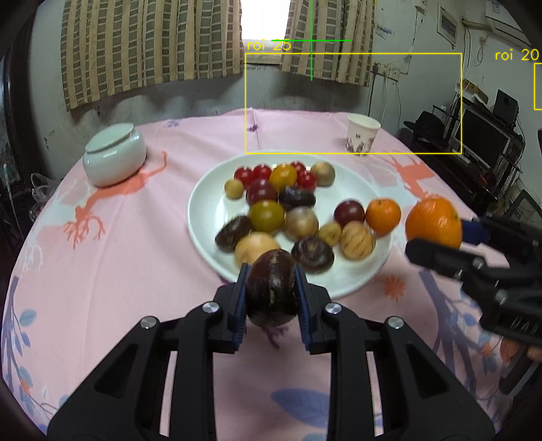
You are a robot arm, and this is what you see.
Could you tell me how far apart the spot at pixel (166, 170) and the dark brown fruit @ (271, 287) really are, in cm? 32.7 centimeters
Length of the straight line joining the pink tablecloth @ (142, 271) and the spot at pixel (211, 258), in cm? 9.3 centimeters
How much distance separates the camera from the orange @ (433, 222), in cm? 9.6 centimeters
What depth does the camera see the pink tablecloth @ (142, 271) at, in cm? 19.5 centimeters
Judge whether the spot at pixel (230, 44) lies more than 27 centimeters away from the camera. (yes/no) Yes
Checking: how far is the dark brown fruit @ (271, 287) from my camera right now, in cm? 8.9 centimeters
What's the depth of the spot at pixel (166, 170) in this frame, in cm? 33.3 centimeters
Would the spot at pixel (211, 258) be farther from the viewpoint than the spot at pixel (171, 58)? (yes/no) No
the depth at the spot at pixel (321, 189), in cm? 31.6 centimeters
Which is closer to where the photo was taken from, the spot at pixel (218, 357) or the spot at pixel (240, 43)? The spot at pixel (218, 357)
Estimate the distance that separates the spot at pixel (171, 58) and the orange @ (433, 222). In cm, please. 96.6 centimeters
